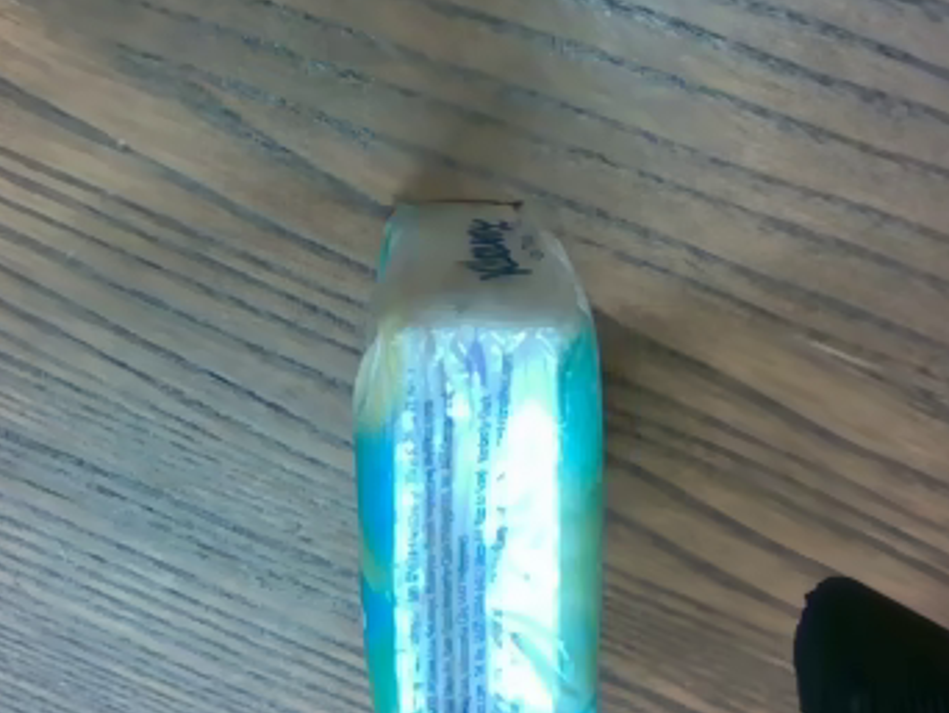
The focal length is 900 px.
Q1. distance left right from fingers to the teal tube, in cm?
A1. From here, 1.4 cm right.

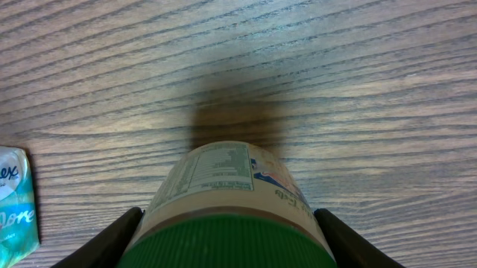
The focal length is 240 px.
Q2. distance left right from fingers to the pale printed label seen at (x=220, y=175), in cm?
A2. From here, 0.5 cm left.

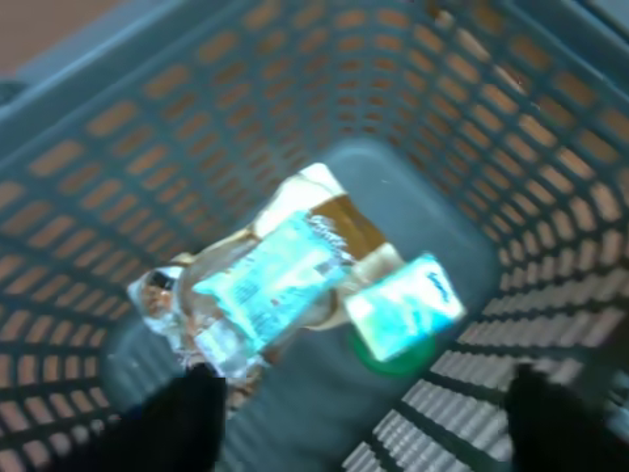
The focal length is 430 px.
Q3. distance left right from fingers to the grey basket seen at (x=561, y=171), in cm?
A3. From here, 14.9 cm right.

